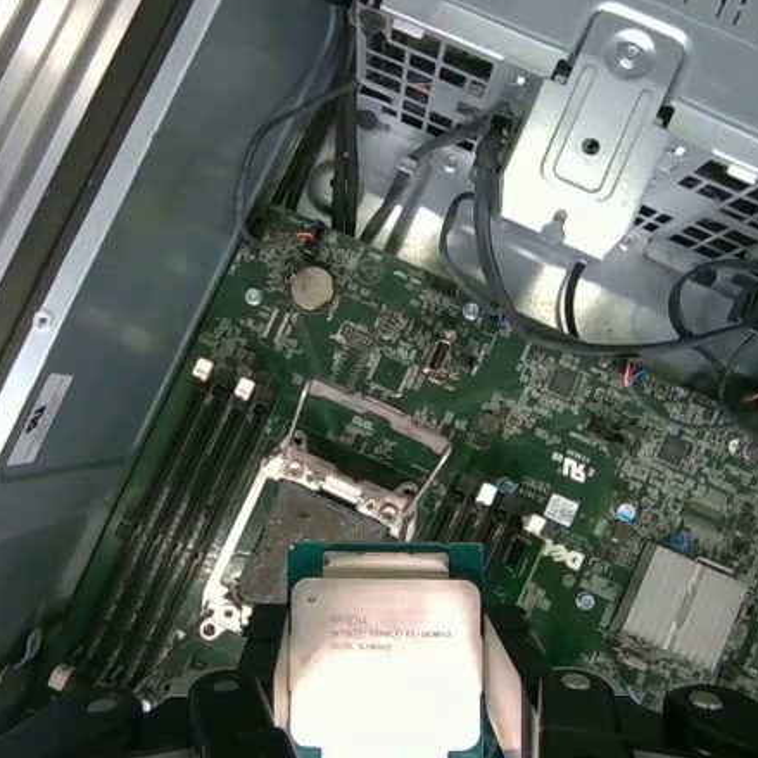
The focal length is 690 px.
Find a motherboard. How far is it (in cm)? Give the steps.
Location: (622, 587)
Opposite edges: (151, 426), (756, 697)
Apparent span = √((756 − 151)² + (697 − 426)²) = 663 px
Real span ≈ 29.9 cm
Depth = focal length × real span / apparent span = 690 × 29.9 / 663 = 31.1 cm
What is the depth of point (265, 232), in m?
0.32
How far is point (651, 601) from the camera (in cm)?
29.6
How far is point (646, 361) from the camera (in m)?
0.32
